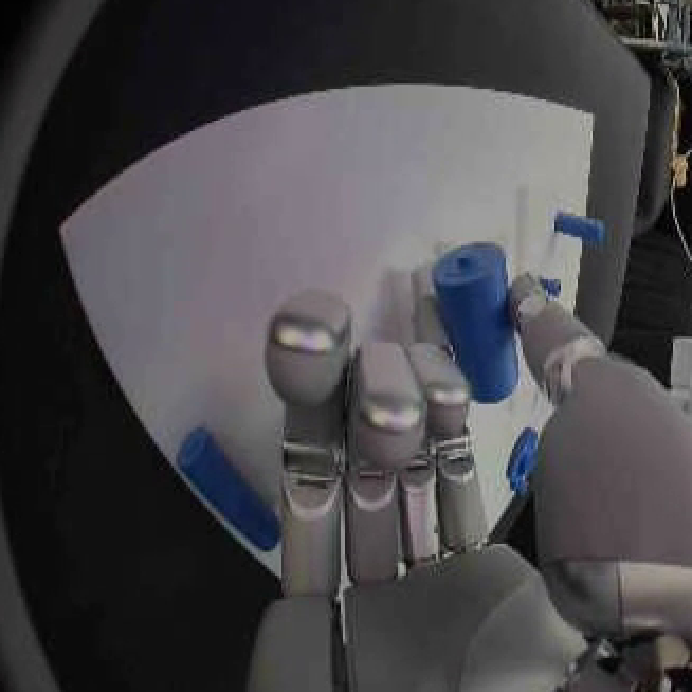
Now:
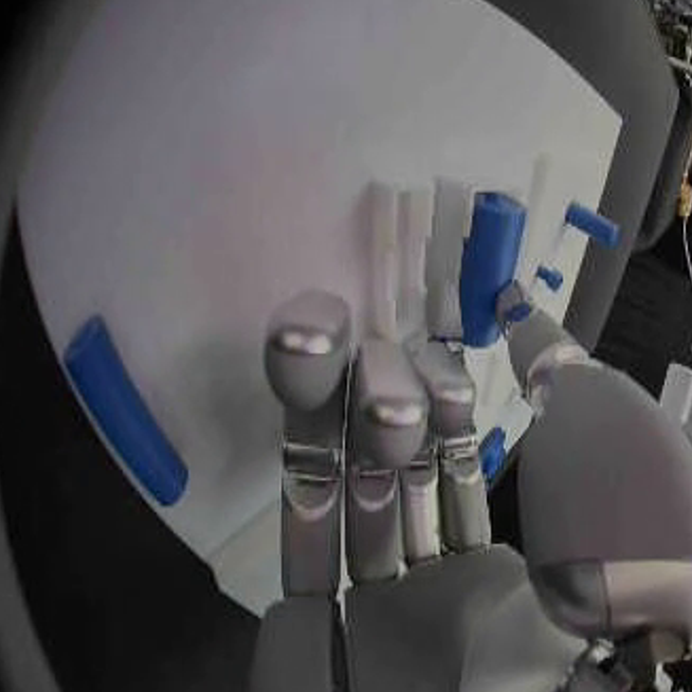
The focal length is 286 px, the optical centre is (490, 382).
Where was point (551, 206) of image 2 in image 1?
[537, 226]
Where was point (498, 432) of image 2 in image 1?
[529, 432]
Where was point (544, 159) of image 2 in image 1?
[524, 189]
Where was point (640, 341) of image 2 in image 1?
[654, 320]
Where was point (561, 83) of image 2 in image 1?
[528, 119]
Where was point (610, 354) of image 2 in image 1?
[621, 340]
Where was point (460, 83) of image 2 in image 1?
[442, 157]
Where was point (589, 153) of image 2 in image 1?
[565, 167]
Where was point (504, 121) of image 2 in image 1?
[483, 172]
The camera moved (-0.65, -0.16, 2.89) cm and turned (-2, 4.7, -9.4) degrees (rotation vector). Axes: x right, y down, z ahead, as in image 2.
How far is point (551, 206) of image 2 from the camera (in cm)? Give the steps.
Match in image 1: (537, 226)
Lens distortion: too large to triangulate
Depth ≈ 19.1 cm
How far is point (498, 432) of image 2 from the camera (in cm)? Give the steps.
Match in image 1: (529, 432)
Lens distortion: too large to triangulate
Depth ≈ 31.8 cm
